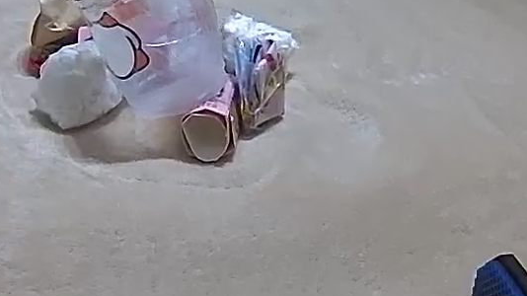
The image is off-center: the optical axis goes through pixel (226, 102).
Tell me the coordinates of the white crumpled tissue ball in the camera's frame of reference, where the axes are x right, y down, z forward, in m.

(-0.088, -0.006, 0.340)

